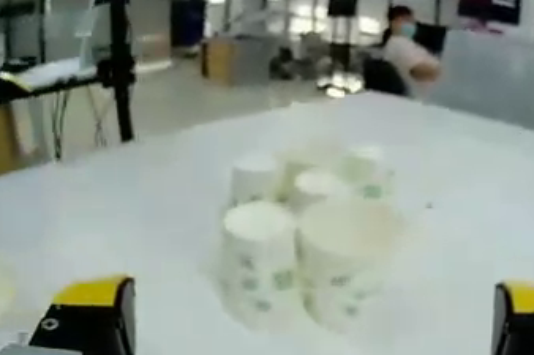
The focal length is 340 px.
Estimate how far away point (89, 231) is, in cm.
31.2
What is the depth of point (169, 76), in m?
5.667
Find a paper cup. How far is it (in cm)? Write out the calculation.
Pixel: (348, 239)
Edge pixels: (300, 264), (386, 264)
Size in the image = 386 - 300 = 86 px
Actual size ≈ 5.8 cm
Distance from the camera = focal length · actual size / size in the image = 340 · 5.8 / 86 = 22.9 cm
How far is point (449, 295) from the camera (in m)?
0.257
